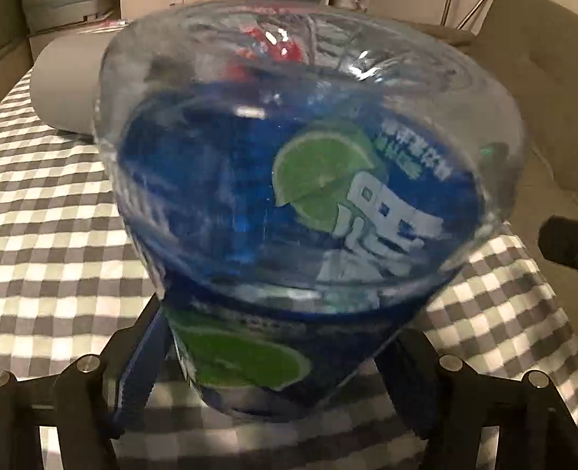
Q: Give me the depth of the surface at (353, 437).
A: 0.100 m
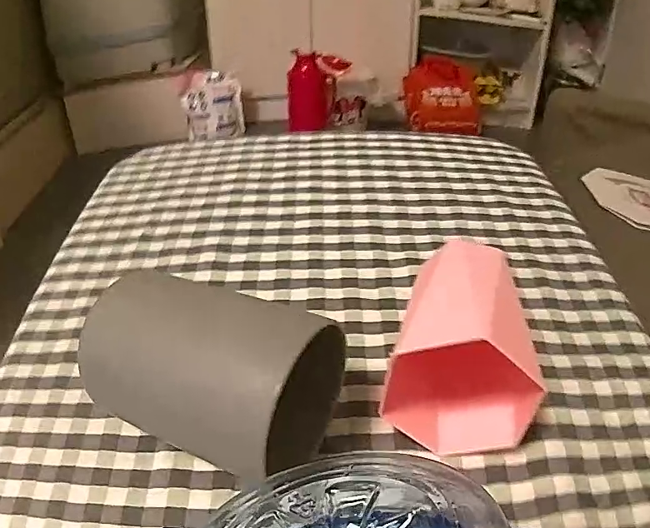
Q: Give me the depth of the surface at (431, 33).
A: 1.794 m
